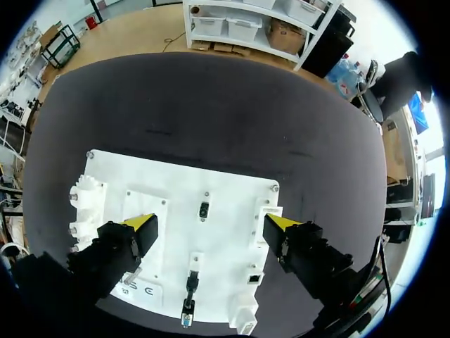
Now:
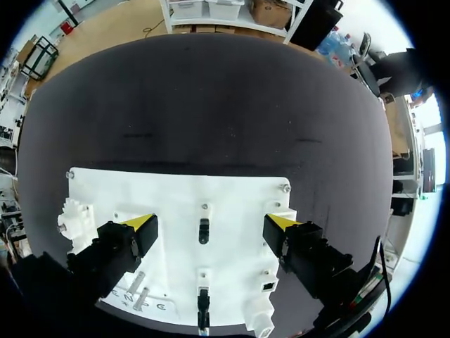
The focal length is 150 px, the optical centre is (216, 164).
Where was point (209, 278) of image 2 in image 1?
[201, 263]
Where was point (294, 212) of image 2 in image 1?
[281, 208]
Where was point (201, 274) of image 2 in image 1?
[194, 257]
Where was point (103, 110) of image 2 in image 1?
[129, 105]
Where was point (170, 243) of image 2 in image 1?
[171, 226]
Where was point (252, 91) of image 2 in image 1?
[256, 109]
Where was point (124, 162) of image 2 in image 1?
[143, 151]
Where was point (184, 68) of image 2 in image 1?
[203, 83]
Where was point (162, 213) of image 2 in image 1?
[169, 196]
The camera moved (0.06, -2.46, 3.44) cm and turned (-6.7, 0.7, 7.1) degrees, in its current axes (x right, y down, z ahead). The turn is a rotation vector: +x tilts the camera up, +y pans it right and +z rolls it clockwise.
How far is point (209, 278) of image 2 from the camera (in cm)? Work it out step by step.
Match in image 1: (201, 263)
Lens distortion: too large to triangulate
Depth ≈ 13.7 cm
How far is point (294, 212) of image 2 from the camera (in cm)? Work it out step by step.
Match in image 1: (281, 208)
Lens distortion: too large to triangulate
Depth ≈ 12.8 cm
